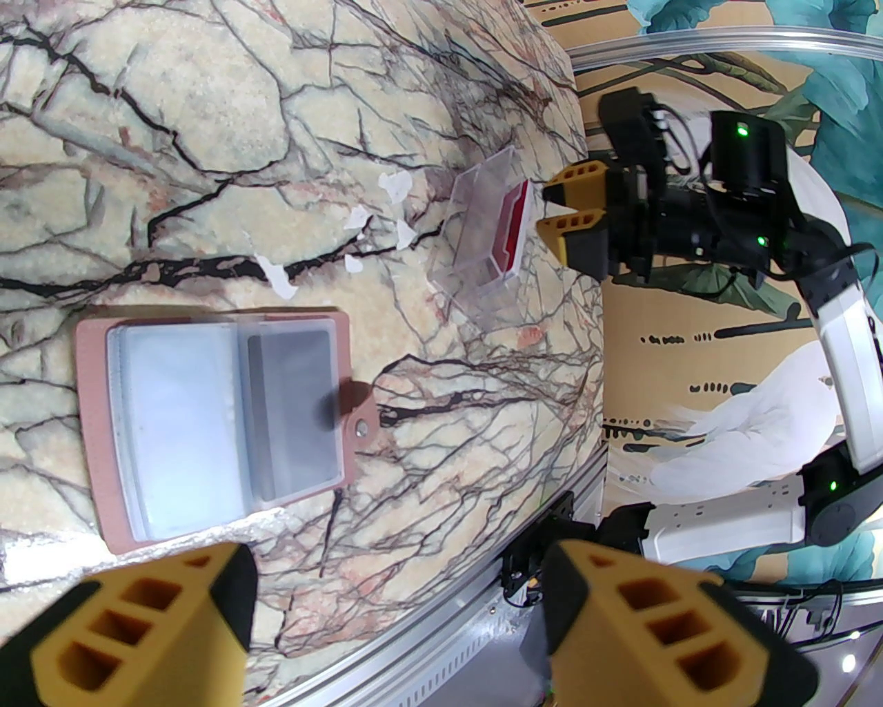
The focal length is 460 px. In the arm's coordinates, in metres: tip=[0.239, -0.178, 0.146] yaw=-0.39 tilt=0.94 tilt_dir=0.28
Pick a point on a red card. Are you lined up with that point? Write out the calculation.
Red card: at (512, 228)
Where the gripper would land if lowered vertically: (161, 454)
Error right in the image ≈ 0.226 m
Error up in the image ≈ 0.137 m
Image right, in the arm's axes = (cos(yaw), sin(yaw)) = (cos(-0.39), sin(-0.39)) = (0.925, -0.380)
Image up, in the arm's axes = (-sin(yaw), cos(yaw)) = (0.380, 0.925)
Move = error right · image right + error up · image up = 0.226 · (0.925, -0.380) + 0.137 · (0.380, 0.925) = (0.261, 0.041) m
New position = tip + move = (0.239, -0.178) + (0.261, 0.041) = (0.500, -0.137) m
Distance to move = √(0.261² + 0.041²) = 0.264 m
Lined up (within 0.02 m)? 0.264 ≥ 0.02, so no
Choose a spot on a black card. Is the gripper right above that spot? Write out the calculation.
Black card: at (290, 407)
Where the gripper would land if lowered vertically: (161, 454)
Error right in the image ≈ 0.073 m
Error up in the image ≈ 0.017 m
Image right, in the arm's axes = (cos(yaw), sin(yaw)) = (cos(-0.39), sin(-0.39)) = (0.925, -0.380)
Image up, in the arm's axes = (-sin(yaw), cos(yaw)) = (0.380, 0.925)
Move = error right · image right + error up · image up = 0.073 · (0.925, -0.380) + 0.017 · (0.380, 0.925) = (0.074, -0.012) m
New position = tip + move = (0.239, -0.178) + (0.074, -0.012) = (0.313, -0.190) m
Distance to move = √(0.074² + (-0.012)²) = 0.075 m
Lined up (within 0.02 m)? 0.075 ≥ 0.02, so no
